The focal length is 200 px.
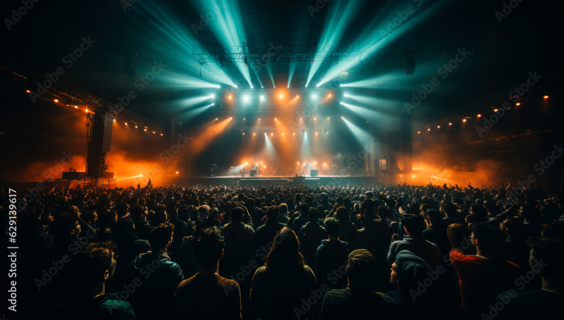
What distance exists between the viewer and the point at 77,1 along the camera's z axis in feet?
24.4

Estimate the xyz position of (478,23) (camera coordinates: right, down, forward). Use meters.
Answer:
(7.83, -5.41, 8.12)

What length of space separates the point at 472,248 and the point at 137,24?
12.7m

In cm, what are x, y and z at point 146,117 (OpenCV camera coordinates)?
(-1271, -402, 1909)

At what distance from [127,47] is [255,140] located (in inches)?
708

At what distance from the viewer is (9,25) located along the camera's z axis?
765 centimetres

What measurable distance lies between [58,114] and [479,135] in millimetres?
30539

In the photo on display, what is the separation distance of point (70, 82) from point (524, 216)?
61.8 ft

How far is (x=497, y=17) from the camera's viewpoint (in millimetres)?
7605

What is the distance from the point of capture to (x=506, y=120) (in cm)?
1380

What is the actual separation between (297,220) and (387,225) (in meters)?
1.42

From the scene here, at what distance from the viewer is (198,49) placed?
11.1m

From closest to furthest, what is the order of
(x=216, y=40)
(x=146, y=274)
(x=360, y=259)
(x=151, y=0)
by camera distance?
(x=360, y=259) → (x=146, y=274) → (x=151, y=0) → (x=216, y=40)

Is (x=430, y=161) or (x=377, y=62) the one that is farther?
(x=430, y=161)

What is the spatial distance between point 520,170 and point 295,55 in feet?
53.0

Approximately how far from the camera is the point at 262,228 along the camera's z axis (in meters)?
2.85

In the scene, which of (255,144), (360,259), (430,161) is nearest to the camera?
(360,259)

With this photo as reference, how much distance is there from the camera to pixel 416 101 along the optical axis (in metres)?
16.0

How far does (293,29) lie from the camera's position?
9945 millimetres

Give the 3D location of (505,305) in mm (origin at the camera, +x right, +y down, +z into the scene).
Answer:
(1444, 942, 1319)

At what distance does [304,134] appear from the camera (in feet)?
89.8

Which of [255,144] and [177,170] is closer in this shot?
[177,170]

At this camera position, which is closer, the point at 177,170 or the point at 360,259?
the point at 360,259
